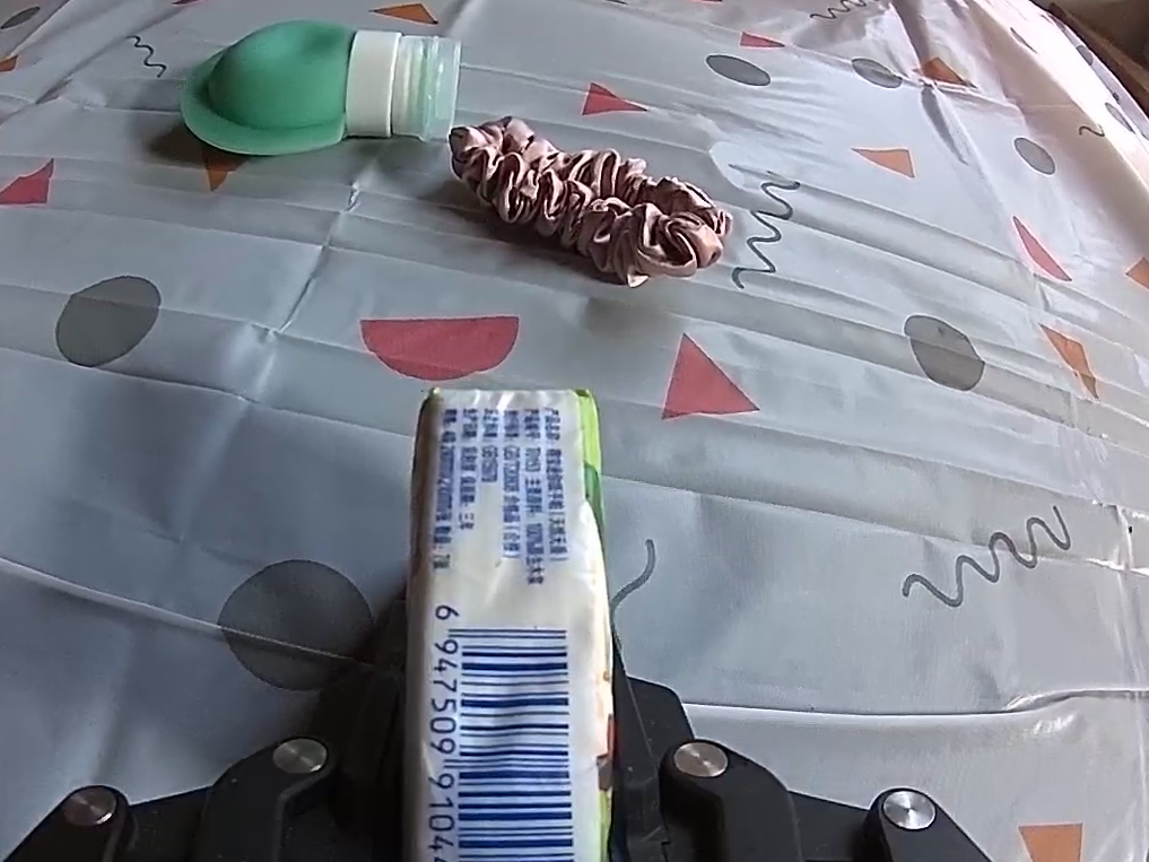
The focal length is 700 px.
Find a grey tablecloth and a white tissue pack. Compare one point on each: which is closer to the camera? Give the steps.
Grey tablecloth: at (612, 356), depth ≈ 16.9 cm
White tissue pack: at (511, 696), depth ≈ 7.7 cm
Comparison: 7.7 < 16.9
Answer: white tissue pack
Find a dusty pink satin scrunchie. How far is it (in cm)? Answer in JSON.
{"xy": [591, 199], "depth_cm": 18.5}
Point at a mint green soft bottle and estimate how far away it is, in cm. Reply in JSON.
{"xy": [285, 92], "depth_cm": 18.3}
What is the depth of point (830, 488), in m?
0.153
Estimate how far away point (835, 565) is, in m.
0.141
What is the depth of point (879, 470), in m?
0.157
